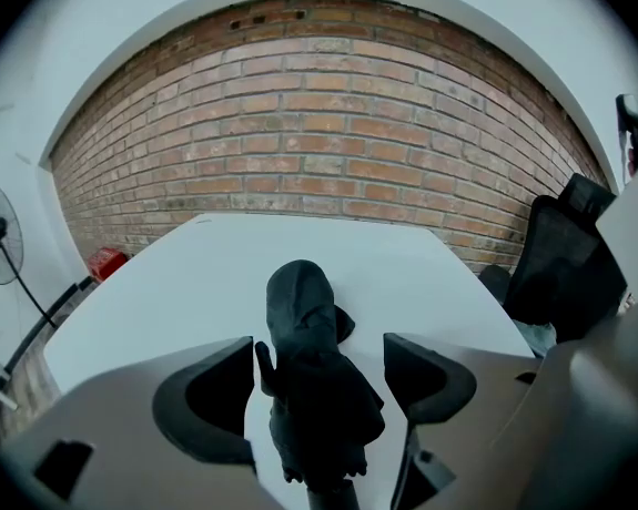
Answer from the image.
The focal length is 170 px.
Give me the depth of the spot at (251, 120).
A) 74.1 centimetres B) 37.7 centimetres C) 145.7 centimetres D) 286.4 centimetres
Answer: B)
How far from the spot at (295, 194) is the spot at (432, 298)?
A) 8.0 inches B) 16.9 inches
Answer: B)
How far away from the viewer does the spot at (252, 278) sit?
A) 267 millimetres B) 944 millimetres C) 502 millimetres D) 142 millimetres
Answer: A)
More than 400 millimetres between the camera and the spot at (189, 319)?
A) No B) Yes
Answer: A)
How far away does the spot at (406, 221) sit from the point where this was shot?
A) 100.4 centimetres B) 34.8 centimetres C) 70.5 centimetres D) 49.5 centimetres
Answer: D)
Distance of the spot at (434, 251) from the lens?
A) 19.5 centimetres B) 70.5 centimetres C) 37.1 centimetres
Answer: C)
